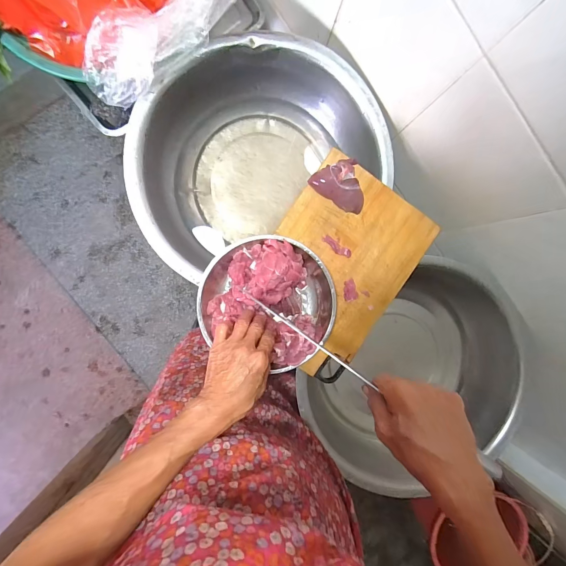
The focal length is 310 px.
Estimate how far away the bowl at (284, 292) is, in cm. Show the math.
Edges: (196, 303), (335, 303)
Physical span ~ 21.4 cm
Apparent span = 335 - 196 = 139 px
Depth = focal length * physical span / apparent span = 310 * 21.4 / 139 = 47.7 cm
